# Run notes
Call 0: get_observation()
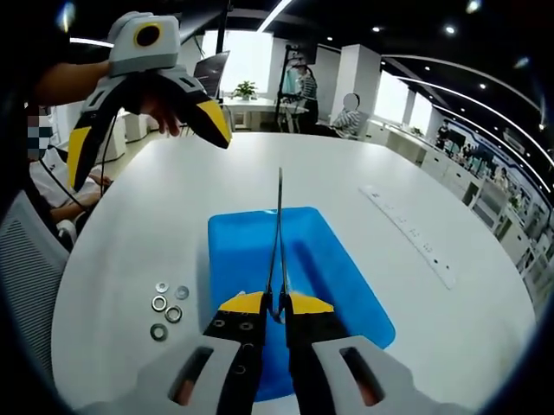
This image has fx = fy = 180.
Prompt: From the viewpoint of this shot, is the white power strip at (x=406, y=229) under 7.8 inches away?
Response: no

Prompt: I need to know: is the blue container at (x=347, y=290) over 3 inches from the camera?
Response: yes

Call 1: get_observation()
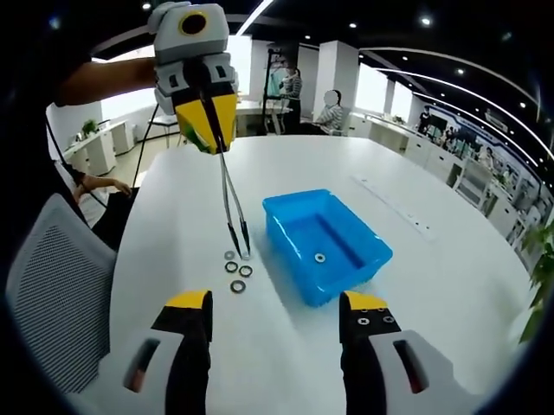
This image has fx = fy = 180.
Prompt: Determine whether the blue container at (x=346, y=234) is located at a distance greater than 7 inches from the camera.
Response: yes

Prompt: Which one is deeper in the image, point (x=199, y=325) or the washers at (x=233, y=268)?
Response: the washers at (x=233, y=268)

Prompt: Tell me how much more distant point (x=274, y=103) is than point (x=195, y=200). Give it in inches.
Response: approximately 64.1 inches

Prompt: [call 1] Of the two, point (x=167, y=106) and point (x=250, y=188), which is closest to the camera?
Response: point (x=167, y=106)

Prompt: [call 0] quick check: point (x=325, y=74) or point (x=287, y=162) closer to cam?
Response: point (x=287, y=162)

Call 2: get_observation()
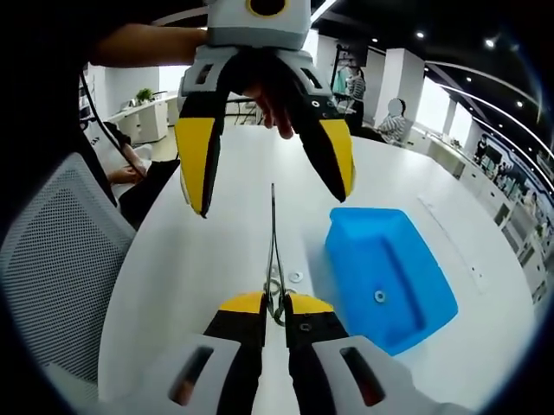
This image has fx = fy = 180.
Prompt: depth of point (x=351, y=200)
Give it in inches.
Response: approximately 12.6 inches

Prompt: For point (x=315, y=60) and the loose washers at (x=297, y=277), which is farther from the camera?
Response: point (x=315, y=60)

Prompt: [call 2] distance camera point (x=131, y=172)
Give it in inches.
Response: approximately 23.0 inches

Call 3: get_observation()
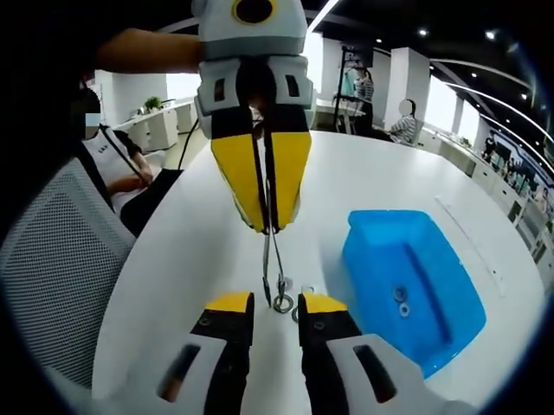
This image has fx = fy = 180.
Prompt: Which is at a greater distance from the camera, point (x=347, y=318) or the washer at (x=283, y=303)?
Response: the washer at (x=283, y=303)

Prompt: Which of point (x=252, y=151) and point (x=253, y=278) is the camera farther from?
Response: point (x=253, y=278)

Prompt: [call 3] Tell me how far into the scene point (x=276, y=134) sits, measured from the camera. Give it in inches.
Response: approximately 3.4 inches

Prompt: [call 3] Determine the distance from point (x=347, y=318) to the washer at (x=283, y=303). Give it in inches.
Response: approximately 3.5 inches

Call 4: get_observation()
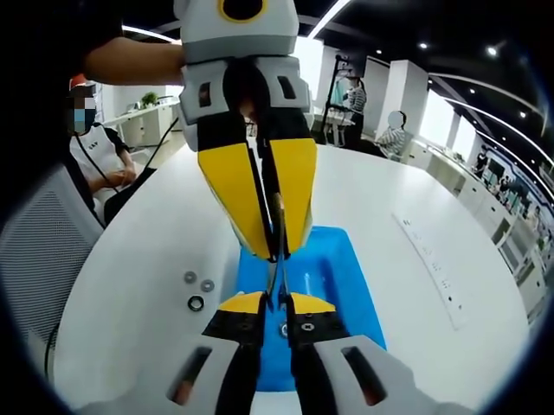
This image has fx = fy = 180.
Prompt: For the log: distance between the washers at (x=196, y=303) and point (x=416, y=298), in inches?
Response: approximately 11.6 inches

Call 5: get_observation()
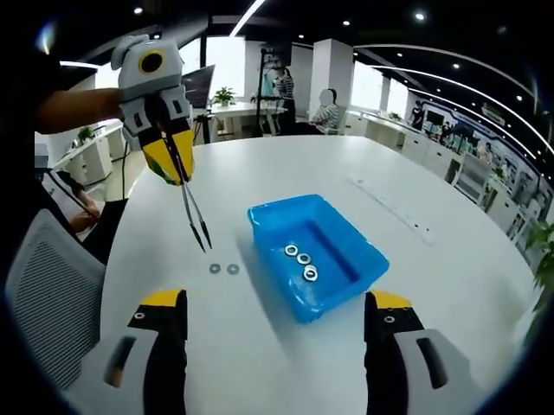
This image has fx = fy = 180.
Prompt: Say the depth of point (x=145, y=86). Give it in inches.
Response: approximately 4.8 inches

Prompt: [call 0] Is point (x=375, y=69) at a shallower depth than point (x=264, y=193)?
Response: no

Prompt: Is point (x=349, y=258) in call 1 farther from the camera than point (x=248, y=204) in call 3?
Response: yes

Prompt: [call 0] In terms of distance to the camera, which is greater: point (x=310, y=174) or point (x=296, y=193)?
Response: point (x=310, y=174)

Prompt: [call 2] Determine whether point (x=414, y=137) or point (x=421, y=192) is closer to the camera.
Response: point (x=421, y=192)

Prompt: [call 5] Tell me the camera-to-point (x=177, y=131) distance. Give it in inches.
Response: approximately 5.6 inches

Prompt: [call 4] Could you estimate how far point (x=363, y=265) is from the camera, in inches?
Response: approximately 9.4 inches

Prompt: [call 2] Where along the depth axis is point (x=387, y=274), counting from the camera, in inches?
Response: approximately 7.7 inches

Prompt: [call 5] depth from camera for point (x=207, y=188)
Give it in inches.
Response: approximately 15.6 inches

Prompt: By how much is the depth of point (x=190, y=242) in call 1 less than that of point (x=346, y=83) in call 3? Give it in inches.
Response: 44.8 inches

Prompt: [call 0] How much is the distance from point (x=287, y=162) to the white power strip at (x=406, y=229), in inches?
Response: approximately 12.5 inches

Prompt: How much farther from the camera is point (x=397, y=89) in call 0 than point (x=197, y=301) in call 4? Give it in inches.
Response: 127.7 inches

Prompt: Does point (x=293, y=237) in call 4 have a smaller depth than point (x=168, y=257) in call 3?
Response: yes

